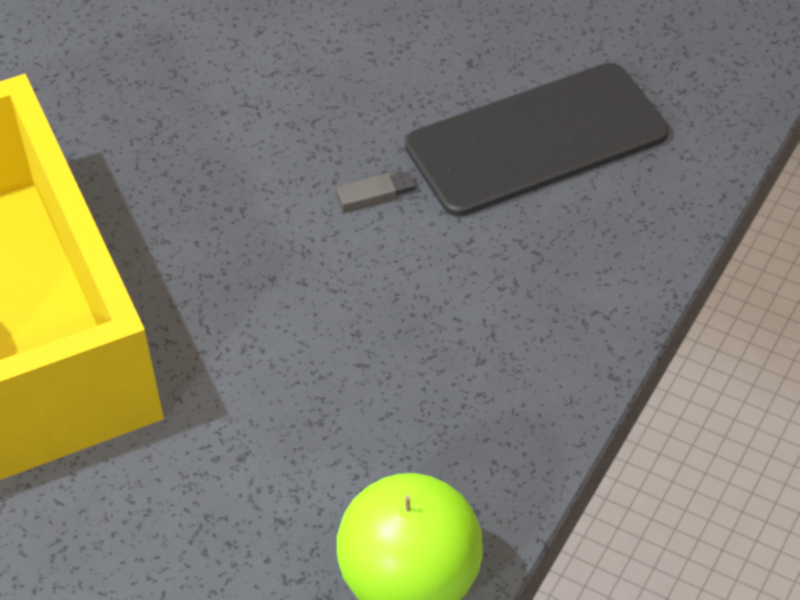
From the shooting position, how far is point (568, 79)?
109.8 centimetres

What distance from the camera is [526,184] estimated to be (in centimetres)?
104.6

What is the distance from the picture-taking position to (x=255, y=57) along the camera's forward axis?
3.708 feet

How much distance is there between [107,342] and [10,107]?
0.617 feet

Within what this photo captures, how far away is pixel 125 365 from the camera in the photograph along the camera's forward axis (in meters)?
0.914

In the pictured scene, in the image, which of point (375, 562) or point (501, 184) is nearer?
point (375, 562)

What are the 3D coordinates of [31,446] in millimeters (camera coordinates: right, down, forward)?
(-186, 74, 928)

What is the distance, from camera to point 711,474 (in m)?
1.977

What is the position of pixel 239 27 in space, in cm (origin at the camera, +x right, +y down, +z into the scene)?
(-10.0, -17.0, 114.8)

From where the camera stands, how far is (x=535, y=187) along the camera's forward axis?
105.0cm

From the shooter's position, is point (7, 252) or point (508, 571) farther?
point (7, 252)

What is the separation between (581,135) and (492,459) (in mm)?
228

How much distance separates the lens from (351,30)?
45.01 inches

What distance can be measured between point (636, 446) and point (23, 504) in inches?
45.92

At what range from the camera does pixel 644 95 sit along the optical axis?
1089 millimetres

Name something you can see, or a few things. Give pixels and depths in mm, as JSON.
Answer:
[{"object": "phone", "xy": [535, 138], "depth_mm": 1068}]

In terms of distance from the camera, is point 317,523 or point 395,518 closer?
point 395,518

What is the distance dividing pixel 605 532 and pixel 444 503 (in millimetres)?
1113
